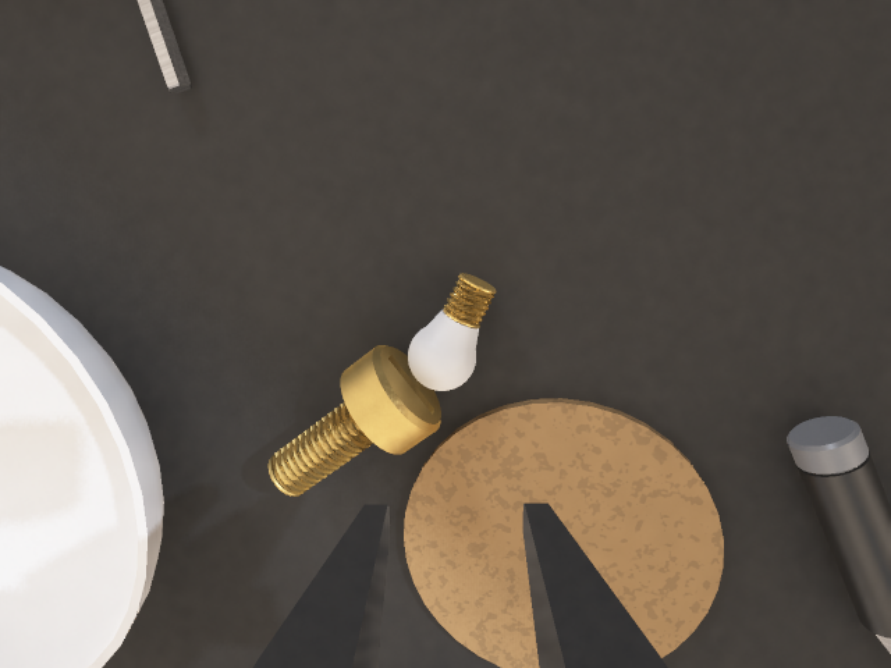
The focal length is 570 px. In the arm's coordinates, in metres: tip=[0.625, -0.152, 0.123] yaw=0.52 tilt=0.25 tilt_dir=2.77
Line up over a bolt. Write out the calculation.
Bolt: at (376, 411)
Going straight down, the gripper lands at: (495, 374)
Error right in the picture: about -0.029 m
Error up in the picture: about -0.003 m
Picture right, in the arm's axes = (cos(yaw), sin(yaw)) = (cos(0.52), sin(0.52)) = (0.868, 0.497)
Picture up, in the arm's axes = (-sin(yaw), cos(yaw)) = (-0.497, 0.868)
Move = error right * picture right + error up * picture up = -0.029 * (0.868, 0.497) + (-0.003) * (-0.497, 0.868) = (-0.024, -0.017) m
Target = tip + move = (0.625, -0.152) + (-0.024, -0.017) = (0.601, -0.169) m
Distance to move = sqrt((-0.024)^2 + (-0.017)^2) = 0.029 m
Lined up already (within 0.02 m)? 0.029 >= 0.02, so no
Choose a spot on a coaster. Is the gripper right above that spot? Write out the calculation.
Coaster: at (596, 496)
Going straight down, the gripper lands at: (495, 374)
Error right in the picture: about 0.032 m
Error up in the picture: about -0.038 m
Picture right, in the arm's axes = (cos(yaw), sin(yaw)) = (cos(0.52), sin(0.52)) = (0.868, 0.497)
Picture up, in the arm's axes = (-sin(yaw), cos(yaw)) = (-0.497, 0.868)
Move = error right * picture right + error up * picture up = 0.032 * (0.868, 0.497) + (-0.038) * (-0.497, 0.868) = (0.047, -0.017) m
Target = tip + move = (0.625, -0.152) + (0.047, -0.017) = (0.672, -0.169) m
Distance to move = sqrt(0.047^2 + (-0.017)^2) = 0.050 m
Lined up (within 0.02 m)? 0.050 >= 0.02, so no
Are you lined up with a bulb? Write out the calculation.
Bulb: at (451, 337)
Going straight down, the gripper lands at: (495, 374)
Error right in the picture: about -0.011 m
Error up in the picture: about 0.015 m
Picture right, in the arm's axes = (cos(yaw), sin(yaw)) = (cos(0.52), sin(0.52)) = (0.868, 0.497)
Picture up, in the arm's axes = (-sin(yaw), cos(yaw)) = (-0.497, 0.868)
Move = error right * picture right + error up * picture up = -0.011 * (0.868, 0.497) + 0.015 * (-0.497, 0.868) = (-0.017, 0.008) m
Target = tip + move = (0.625, -0.152) + (-0.017, 0.008) = (0.608, -0.144) m
Distance to move = sqrt((-0.017)^2 + 0.008^2) = 0.019 m
Lined up (within 0.02 m)? 0.019 < 0.02, so yes
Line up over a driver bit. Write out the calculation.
Driver bit: at (164, 45)
Going straight down, the gripper lands at: (495, 374)
Error right in the picture: about -0.095 m
Error up in the picture: about 0.097 m
Picture right, in the arm's axes = (cos(yaw), sin(yaw)) = (cos(0.52), sin(0.52)) = (0.868, 0.497)
Picture up, in the arm's axes = (-sin(yaw), cos(yaw)) = (-0.497, 0.868)
Move = error right * picture right + error up * picture up = -0.095 * (0.868, 0.497) + 0.097 * (-0.497, 0.868) = (-0.131, 0.037) m
Target = tip + move = (0.625, -0.152) + (-0.131, 0.037) = (0.494, -0.115) m
Distance to move = sqrt((-0.131)^2 + 0.037^2) = 0.136 m
Lined up already (within 0.02 m)? 0.136 >= 0.02, so no
